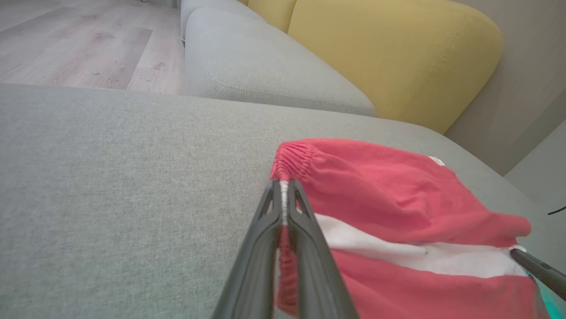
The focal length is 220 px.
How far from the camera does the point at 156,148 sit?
0.201 metres

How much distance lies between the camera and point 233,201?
0.179m

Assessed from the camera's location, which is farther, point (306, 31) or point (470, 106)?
point (306, 31)

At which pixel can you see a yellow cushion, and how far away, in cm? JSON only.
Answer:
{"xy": [398, 57], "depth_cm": 68.6}

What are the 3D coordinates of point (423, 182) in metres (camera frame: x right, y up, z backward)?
(0.168, -0.016, -0.255)

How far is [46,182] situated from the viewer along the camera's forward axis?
0.478 feet

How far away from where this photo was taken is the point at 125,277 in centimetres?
12.0

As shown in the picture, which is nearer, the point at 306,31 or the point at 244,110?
the point at 244,110

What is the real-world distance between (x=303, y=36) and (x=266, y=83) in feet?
2.941

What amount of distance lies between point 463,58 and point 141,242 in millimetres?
835

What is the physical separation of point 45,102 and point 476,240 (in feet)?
1.546

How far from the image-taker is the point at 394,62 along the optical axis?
0.700m

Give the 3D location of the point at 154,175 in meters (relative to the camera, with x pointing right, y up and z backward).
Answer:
(-0.105, -0.005, -0.176)

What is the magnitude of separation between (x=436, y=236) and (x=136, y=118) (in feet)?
1.057

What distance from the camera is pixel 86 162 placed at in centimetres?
16.7

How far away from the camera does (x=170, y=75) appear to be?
118.8cm

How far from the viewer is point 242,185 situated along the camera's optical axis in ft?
0.641

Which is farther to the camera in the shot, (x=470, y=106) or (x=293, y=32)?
(x=293, y=32)
